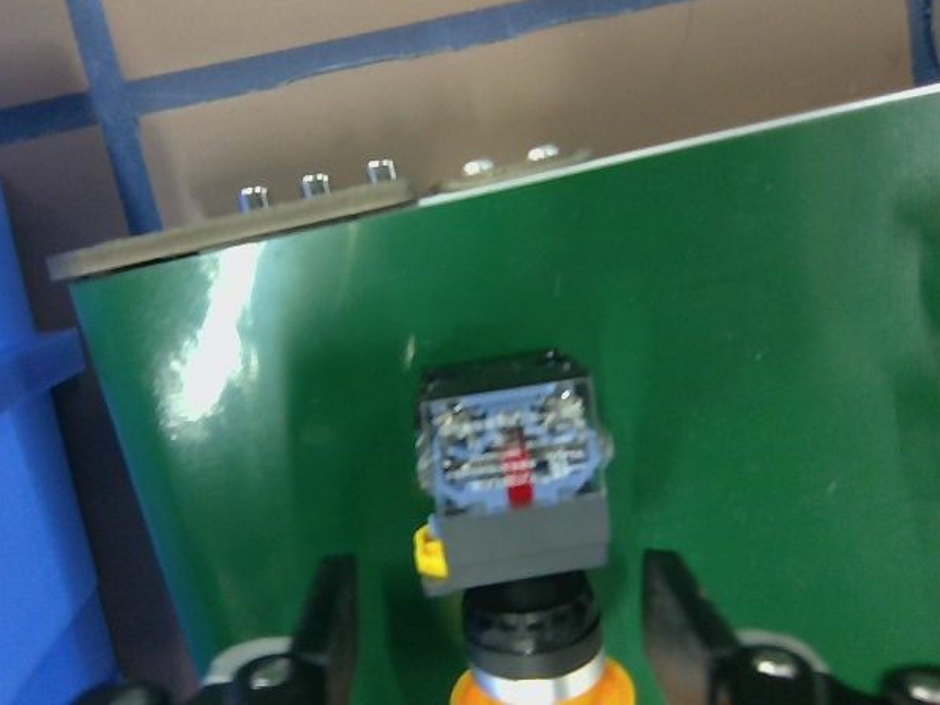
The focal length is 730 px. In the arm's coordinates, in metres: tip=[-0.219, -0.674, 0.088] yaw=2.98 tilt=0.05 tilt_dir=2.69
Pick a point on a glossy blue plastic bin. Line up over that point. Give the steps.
Glossy blue plastic bin: at (19, 634)
Going straight down, the gripper lands at: (496, 591)
Gap right in the image ≈ -0.118 m
Gap up in the image ≈ -0.019 m
Image right, in the arm's axes = (cos(yaw), sin(yaw)) = (cos(2.98), sin(2.98)) = (-0.987, 0.161)
Image up, in the arm's axes = (-sin(yaw), cos(yaw)) = (-0.161, -0.987)
Move = gap right · image right + gap up · image up = -0.118 · (-0.987, 0.161) + (-0.019) · (-0.161, -0.987) = (0.120, 0.000) m
Goal = tip + move = (-0.219, -0.674) + (0.120, 0.000) = (-0.099, -0.674) m
Distance to move = √(0.120² + 0.000²) = 0.120 m
Already lined up (within 0.02 m)? 0.120 ≥ 0.02, so no
